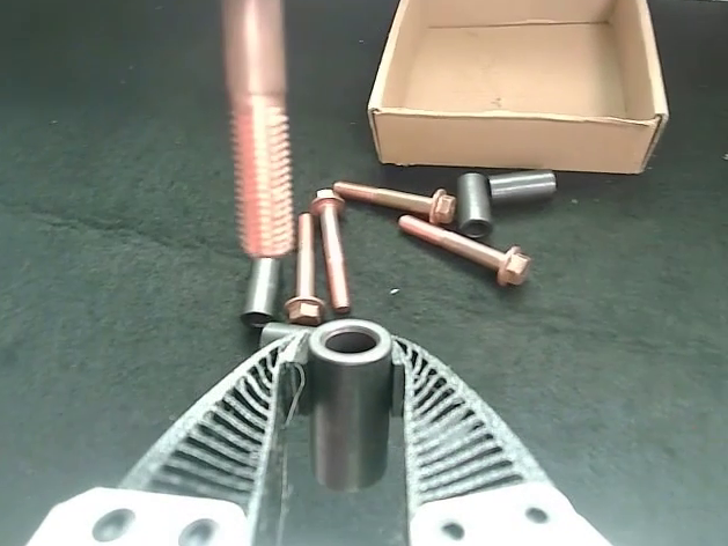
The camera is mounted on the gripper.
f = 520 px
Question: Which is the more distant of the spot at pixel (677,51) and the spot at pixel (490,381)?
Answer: spot at pixel (677,51)

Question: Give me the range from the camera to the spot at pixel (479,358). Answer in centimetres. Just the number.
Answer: 24.5

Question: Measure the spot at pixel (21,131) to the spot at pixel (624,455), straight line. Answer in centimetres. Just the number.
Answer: 45.3

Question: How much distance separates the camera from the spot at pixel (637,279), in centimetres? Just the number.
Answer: 25.5

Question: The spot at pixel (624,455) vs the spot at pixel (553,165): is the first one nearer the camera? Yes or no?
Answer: Yes

